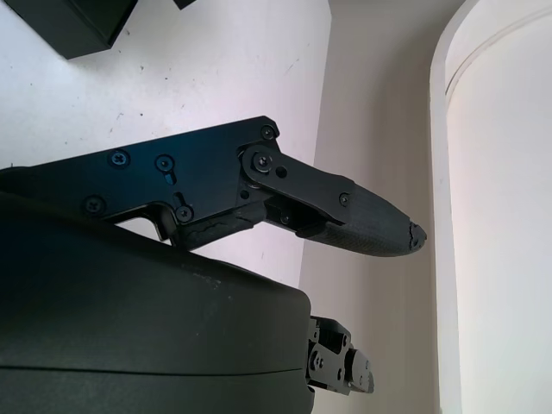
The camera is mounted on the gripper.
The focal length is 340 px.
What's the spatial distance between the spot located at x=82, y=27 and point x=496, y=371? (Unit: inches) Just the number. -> 28.0
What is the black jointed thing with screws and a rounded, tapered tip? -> a robot gripper finger
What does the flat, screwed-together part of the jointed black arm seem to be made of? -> It seems to be made of black-coated metal.
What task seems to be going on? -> no clear task; gripper isn't visibly holding anything
